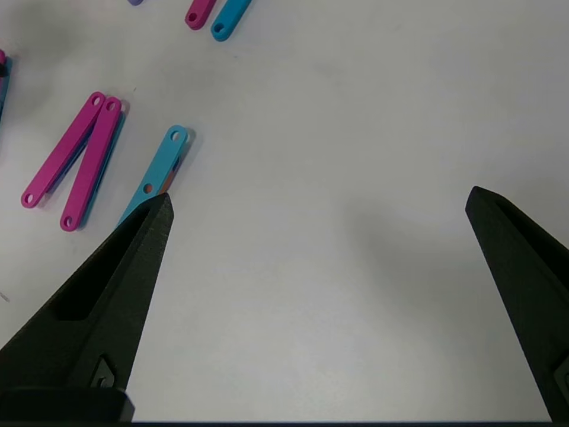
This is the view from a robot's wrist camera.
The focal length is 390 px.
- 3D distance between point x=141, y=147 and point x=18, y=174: 14.8 centimeters.
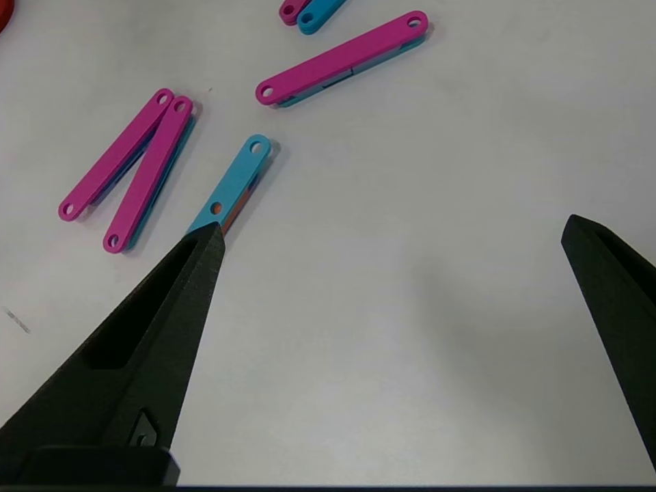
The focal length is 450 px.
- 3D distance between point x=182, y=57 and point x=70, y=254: 18.3 centimeters.
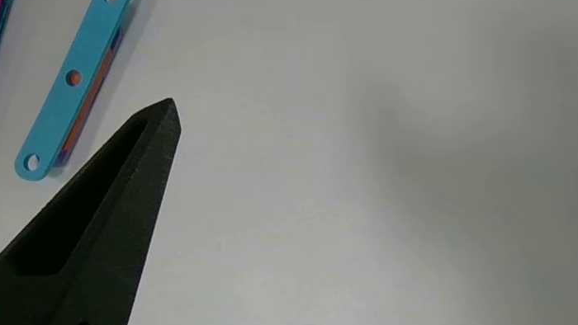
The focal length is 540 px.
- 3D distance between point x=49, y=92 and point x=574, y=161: 27.5 centimeters.
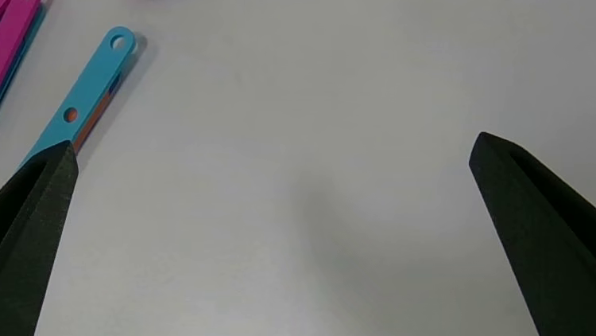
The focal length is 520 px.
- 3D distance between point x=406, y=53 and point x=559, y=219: 18.7 centimeters.
